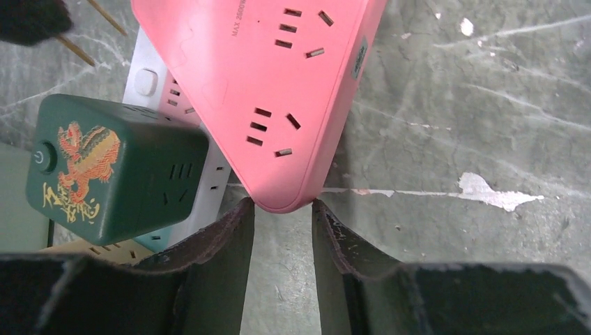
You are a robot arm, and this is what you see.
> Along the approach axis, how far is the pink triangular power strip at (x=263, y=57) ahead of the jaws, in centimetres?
3.4 cm
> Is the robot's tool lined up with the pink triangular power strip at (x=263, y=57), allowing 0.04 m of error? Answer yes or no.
no
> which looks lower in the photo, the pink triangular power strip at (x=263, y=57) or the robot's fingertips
the robot's fingertips
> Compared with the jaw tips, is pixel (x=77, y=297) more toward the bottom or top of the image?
bottom
